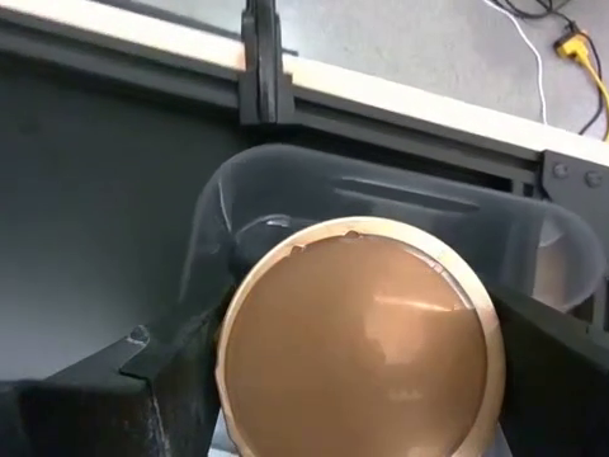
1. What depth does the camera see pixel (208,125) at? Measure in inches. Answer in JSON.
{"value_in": 8.2}
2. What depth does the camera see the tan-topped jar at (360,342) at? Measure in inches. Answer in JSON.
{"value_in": 3.3}
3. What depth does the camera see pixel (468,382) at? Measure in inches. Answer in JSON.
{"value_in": 3.3}
